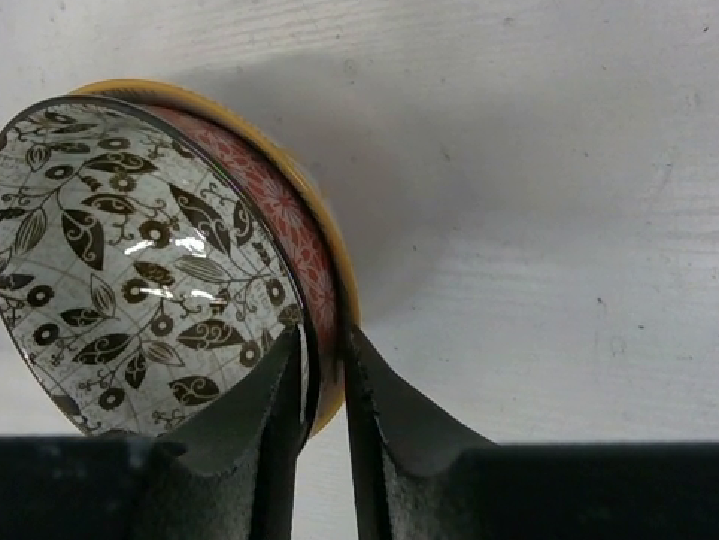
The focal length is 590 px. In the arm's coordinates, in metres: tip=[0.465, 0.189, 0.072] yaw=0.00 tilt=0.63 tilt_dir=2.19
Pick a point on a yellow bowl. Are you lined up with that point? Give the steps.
Yellow bowl: at (133, 90)
Where the gripper would land if it went straight down: (391, 251)
Gap right in the picture ≈ -0.051 m
Gap up in the picture ≈ 0.056 m
Picture right, in the arm's axes = (cos(yaw), sin(yaw)) = (cos(0.00), sin(0.00)) = (1.000, 0.000)
Picture up, in the arm's axes = (-sin(yaw), cos(yaw)) = (0.000, 1.000)
Move = gap right × picture right + gap up × picture up = -0.051 × (1.000, 0.000) + 0.056 × (0.000, 1.000) = (-0.051, 0.056) m
Target = tip + move = (0.465, 0.189) + (-0.051, 0.056) = (0.414, 0.245) m
Length of the move = √((-0.051)² + 0.056²) = 0.076 m
Lined up (within 0.02 m)? 0.076 ≥ 0.02, so no
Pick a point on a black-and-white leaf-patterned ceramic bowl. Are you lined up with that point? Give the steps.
Black-and-white leaf-patterned ceramic bowl: at (143, 279)
Where the gripper would land if it went straight down: (391, 251)
Gap right in the picture ≈ -0.076 m
Gap up in the picture ≈ -0.010 m
Picture right, in the arm's axes = (cos(yaw), sin(yaw)) = (cos(0.00), sin(0.00)) = (1.000, 0.000)
Picture up, in the arm's axes = (-sin(yaw), cos(yaw)) = (0.000, 1.000)
Move = gap right × picture right + gap up × picture up = -0.076 × (1.000, 0.000) + (-0.010) × (0.000, 1.000) = (-0.076, -0.010) m
Target = tip + move = (0.465, 0.189) + (-0.076, -0.010) = (0.389, 0.179) m
Length of the move = √((-0.076)² + (-0.010)²) = 0.077 m
Lined up (within 0.02 m)? 0.077 ≥ 0.02, so no
